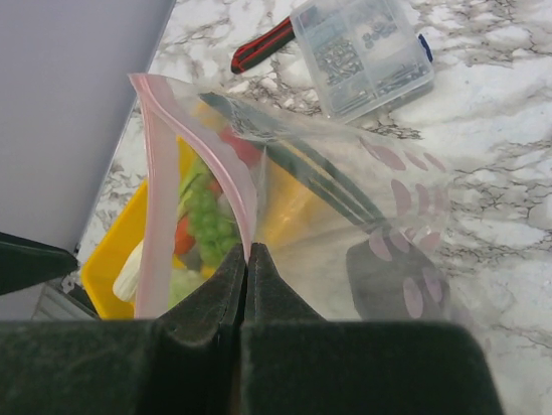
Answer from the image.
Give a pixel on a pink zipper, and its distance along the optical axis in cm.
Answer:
<159, 187>, 17 cm
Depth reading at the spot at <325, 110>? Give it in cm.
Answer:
51 cm.
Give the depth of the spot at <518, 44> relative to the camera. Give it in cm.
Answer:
44 cm.
